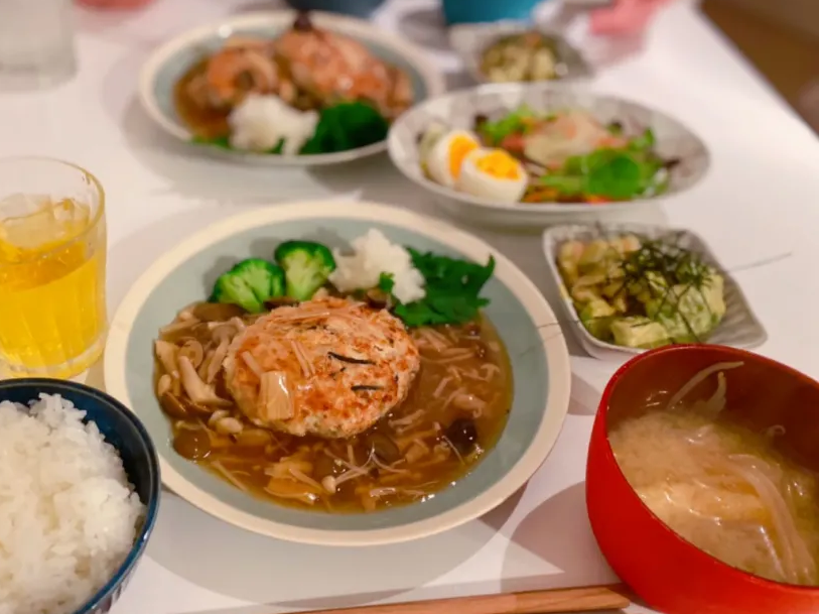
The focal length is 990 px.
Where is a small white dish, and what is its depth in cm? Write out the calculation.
Pixel: (540, 104)
Edge pixels: (389, 146), (709, 155)
Apparent size = sqrt((709 - 389)^2 + (155 - 146)^2) = 320 px
True size: about 20.6 cm
Distance from the camera = focal length * true size / apparent size = 990 * 20.6 / 320 = 63.7 cm
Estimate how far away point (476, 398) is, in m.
0.48
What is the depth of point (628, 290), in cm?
51.7
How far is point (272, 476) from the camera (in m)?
0.44
